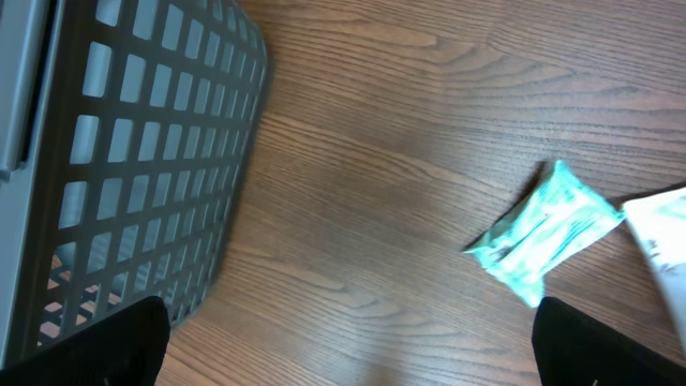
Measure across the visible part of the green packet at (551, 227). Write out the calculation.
True size ≈ 11.7 cm
Edges: (499, 280), (589, 189)
Size in the image = √((589 − 499)² + (280 − 189)²) = 128 px
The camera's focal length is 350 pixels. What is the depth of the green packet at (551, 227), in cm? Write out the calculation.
Distance from the camera = focal length × true size / size in the image = 350 × 11.7 / 128 = 32.0 cm
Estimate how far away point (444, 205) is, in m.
0.367
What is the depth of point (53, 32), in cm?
13.6
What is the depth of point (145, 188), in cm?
23.8
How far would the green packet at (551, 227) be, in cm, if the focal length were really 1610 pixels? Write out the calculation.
Distance from the camera = focal length × true size / size in the image = 1610 × 11.7 / 128 = 147.2 cm
